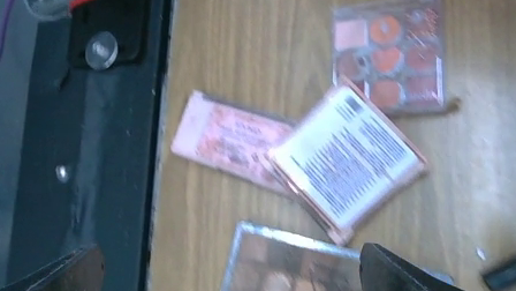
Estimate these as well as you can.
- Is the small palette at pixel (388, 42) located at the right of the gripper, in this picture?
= Yes.
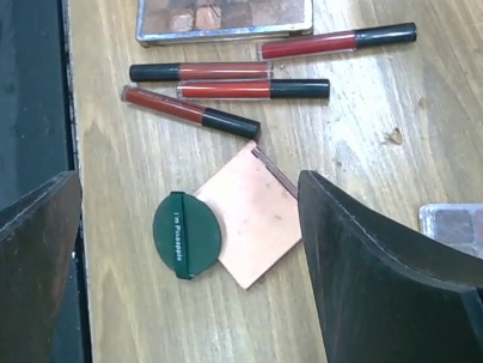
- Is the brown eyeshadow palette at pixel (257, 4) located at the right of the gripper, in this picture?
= Yes.
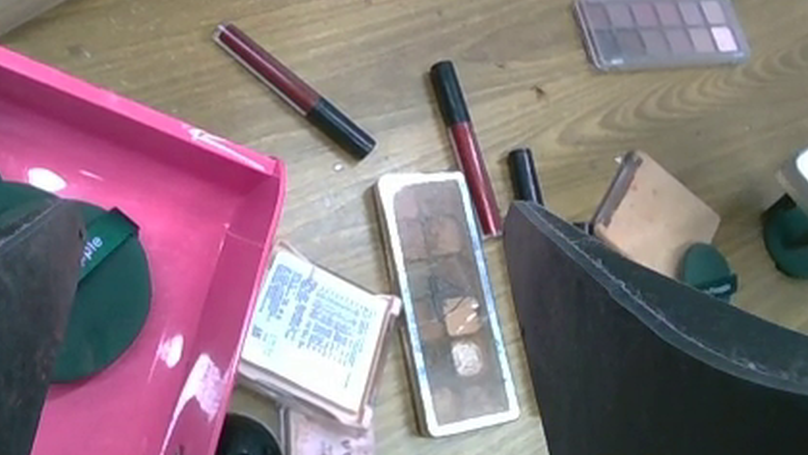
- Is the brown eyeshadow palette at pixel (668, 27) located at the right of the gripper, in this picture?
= Yes.
